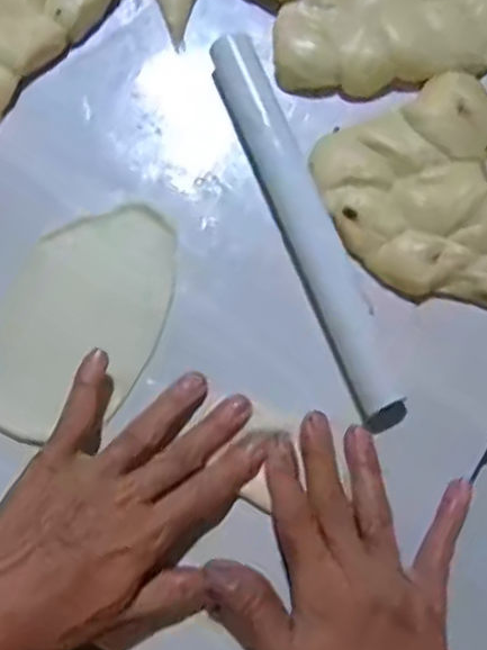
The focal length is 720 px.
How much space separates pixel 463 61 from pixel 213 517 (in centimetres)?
30.4

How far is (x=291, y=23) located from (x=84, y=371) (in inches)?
9.47

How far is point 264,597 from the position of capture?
35.4 cm

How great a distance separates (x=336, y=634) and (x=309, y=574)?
0.098 ft

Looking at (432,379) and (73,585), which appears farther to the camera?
(432,379)

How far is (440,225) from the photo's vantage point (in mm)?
407

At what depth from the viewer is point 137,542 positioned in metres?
0.354

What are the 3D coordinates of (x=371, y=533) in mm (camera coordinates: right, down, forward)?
(66, 107, 377)

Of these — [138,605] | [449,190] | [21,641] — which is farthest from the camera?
[449,190]

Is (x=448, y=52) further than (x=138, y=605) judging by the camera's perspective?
Yes

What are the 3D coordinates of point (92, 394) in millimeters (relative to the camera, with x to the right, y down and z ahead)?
(-79, 36, 378)

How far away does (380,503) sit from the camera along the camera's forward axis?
1.273 feet

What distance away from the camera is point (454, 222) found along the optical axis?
1.329 feet

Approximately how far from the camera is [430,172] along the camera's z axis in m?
0.413

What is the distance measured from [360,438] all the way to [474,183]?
6.11 inches

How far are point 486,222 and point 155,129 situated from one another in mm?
245

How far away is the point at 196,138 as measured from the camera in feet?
1.683

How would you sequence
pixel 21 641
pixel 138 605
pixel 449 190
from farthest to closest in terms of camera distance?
pixel 449 190 > pixel 138 605 > pixel 21 641

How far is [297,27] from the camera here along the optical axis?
43.0 cm

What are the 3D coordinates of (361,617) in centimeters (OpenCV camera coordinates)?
(5.6, 14.0, 35.1)

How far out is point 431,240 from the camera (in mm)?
407

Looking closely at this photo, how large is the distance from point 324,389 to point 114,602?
0.194 meters
